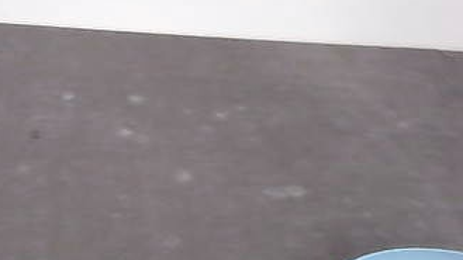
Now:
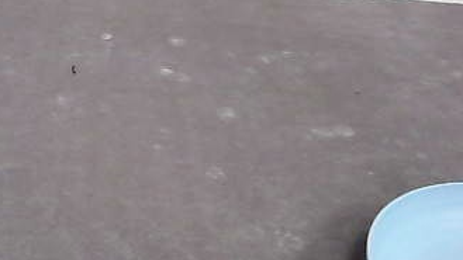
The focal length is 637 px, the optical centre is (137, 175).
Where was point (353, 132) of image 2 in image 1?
[304, 192]
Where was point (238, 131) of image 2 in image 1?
[194, 194]
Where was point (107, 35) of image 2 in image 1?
[68, 95]
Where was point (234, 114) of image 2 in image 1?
[190, 177]
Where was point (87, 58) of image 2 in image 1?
[49, 121]
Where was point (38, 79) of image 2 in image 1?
[1, 146]
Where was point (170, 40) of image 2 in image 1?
[130, 97]
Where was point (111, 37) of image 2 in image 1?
[73, 97]
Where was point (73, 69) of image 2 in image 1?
[35, 134]
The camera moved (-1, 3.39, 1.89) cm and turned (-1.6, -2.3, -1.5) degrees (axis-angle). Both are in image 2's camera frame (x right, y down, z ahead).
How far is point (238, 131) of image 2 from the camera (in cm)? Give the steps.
Same point in image 1: (194, 194)
Lens distortion: small
Without the rotation = (194, 194) rotated by (1.6, 2.3, 1.5) degrees = (220, 178)
Shift in y = 178 − 131 = 47 px
Pixels from centre = 178 − 175 = 3 px
Depth = (focal length × move down − pixels from centre × move ahead) / shift = (637 × 3.39 − 3 × 1.89) / 47 = (2159.43 − 5.67) / 47 = 2153.76 / 47 = 45.8 cm
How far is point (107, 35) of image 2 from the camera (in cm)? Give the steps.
Same point in image 1: (68, 95)
Lens distortion: small
Without the rotation = (68, 95) rotated by (1.6, 2.3, 1.5) degrees = (96, 76)
Shift in y = 76 − 35 = 41 px
Pixels from centre = 76 − 175 = -99 px
Depth = (focal length × move down − pixels from centre × move ahead) / shift = (637 × 3.39 − (-99) × 1.89) / 41 = (2159.43 − (-187.11)) / 41 = 2346.54 / 41 = 57.2 cm
